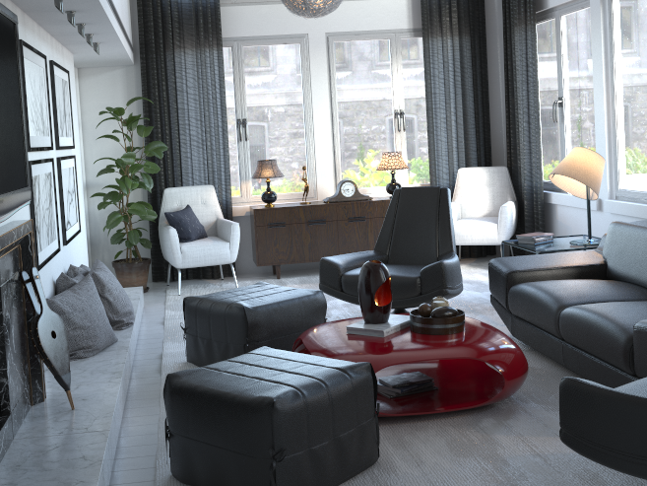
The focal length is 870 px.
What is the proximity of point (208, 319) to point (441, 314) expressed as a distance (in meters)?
1.31

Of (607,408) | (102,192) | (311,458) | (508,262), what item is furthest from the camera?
(102,192)

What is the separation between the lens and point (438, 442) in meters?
3.40

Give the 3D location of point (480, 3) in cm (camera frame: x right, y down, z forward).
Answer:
(139, -213, 774)

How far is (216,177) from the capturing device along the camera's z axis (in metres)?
7.53

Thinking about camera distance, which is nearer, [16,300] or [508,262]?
[16,300]

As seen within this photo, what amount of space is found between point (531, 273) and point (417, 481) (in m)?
2.03

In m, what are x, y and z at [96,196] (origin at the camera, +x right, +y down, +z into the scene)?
(-1.97, -0.40, 7.47)

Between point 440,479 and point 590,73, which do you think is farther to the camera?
point 590,73

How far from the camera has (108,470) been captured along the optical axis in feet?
10.2

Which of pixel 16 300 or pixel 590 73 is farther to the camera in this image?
pixel 590 73

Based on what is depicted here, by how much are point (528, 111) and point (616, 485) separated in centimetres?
477

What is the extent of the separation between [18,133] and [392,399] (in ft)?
6.42

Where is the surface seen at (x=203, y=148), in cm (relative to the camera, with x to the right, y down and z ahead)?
(-103, -81, 743)

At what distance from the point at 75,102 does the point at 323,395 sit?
3960 mm

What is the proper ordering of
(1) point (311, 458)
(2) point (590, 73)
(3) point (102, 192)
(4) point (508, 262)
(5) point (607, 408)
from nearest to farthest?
1. (5) point (607, 408)
2. (1) point (311, 458)
3. (4) point (508, 262)
4. (2) point (590, 73)
5. (3) point (102, 192)

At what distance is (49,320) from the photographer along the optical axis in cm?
352

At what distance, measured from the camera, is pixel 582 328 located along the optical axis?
3.91 meters

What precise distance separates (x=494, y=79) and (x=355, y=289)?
3532 millimetres

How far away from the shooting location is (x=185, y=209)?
7.12 metres

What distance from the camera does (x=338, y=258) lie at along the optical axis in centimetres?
541

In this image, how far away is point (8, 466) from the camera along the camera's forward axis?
293 cm

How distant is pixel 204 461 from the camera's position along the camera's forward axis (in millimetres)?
2998
